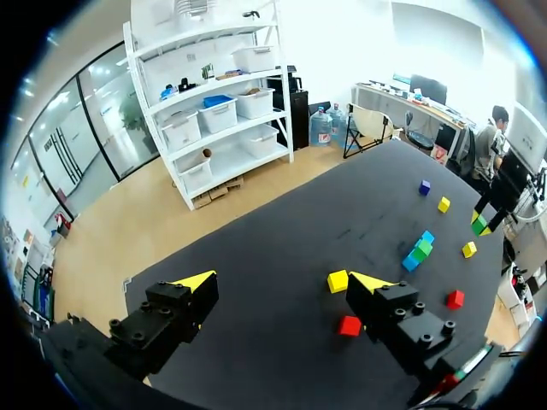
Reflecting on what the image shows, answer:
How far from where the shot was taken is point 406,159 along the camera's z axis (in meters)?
0.570

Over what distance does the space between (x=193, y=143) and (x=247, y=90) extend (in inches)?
33.77

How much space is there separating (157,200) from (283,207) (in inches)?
71.57

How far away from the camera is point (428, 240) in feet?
0.982

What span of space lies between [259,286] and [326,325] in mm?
140

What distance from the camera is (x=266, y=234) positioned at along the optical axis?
391 mm

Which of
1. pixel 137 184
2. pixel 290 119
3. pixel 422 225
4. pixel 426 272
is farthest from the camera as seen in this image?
pixel 137 184

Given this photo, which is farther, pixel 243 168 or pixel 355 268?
pixel 243 168

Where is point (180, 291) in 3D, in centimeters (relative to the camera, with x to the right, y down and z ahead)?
(-4.8, 3.9, 6.9)

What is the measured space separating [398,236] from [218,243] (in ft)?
1.363

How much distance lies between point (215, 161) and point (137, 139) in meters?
1.877

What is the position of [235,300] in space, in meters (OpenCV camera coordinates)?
(-0.085, 0.168, 0.293)

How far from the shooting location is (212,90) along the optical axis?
1318 mm

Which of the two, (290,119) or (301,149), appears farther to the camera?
(301,149)

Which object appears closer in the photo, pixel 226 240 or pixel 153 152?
pixel 226 240

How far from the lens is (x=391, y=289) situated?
0.068 meters

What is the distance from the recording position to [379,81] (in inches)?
86.88

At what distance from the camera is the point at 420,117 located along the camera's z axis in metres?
1.982

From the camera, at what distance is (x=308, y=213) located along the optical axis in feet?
1.388

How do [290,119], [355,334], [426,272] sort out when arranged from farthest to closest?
[290,119], [426,272], [355,334]

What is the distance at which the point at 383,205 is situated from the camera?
1.379 feet

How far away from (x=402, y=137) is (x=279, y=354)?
209.5 centimetres

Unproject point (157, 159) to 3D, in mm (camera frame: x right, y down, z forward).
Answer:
(-2011, -805, 2340)
